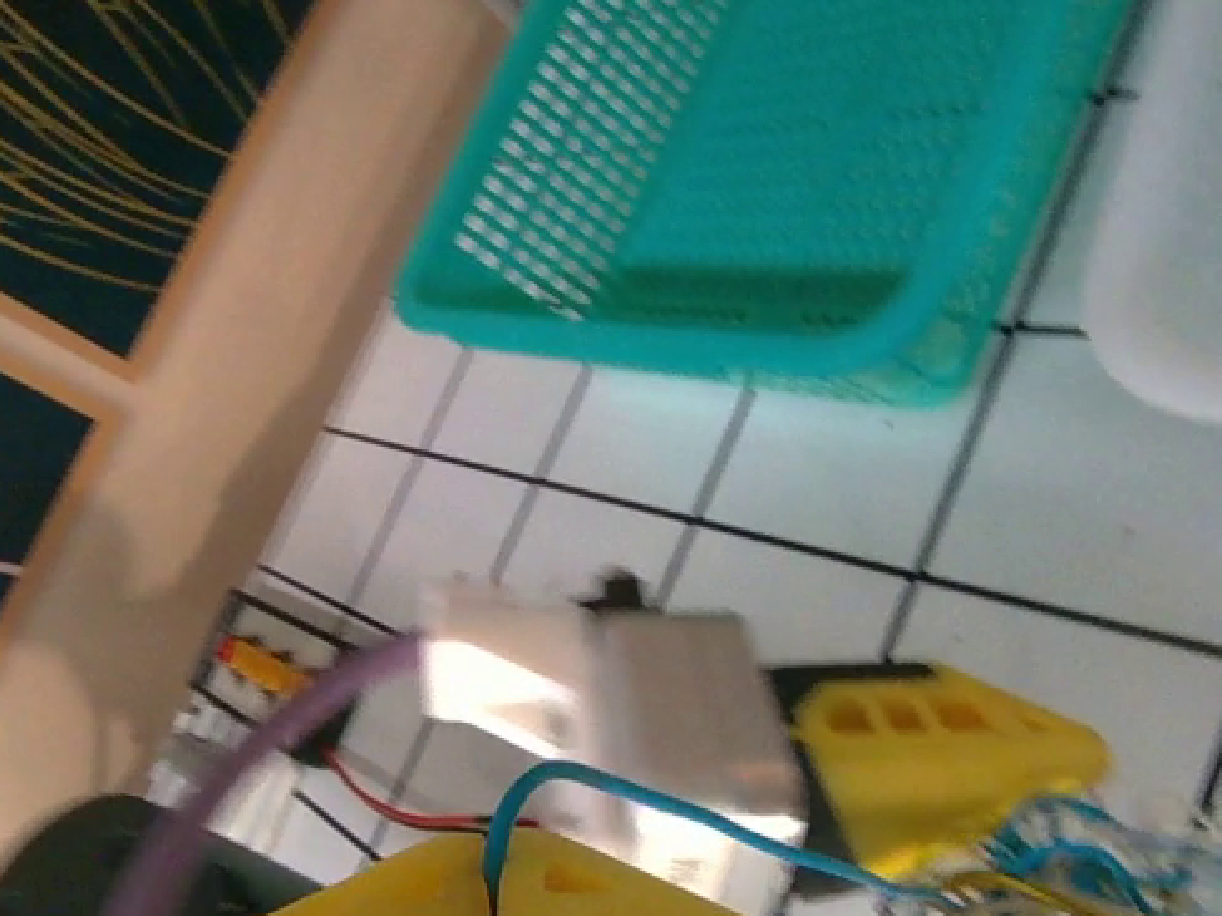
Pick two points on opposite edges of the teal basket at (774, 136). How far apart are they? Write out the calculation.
Actual size ≈ 24.4 cm
Opposite edges: (492, 85), (1062, 161)
Size in the image = √((1062 - 492)² + (161 - 85)²) = 575 px
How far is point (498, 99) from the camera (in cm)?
46.6
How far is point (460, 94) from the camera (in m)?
0.76
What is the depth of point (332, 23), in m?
0.68
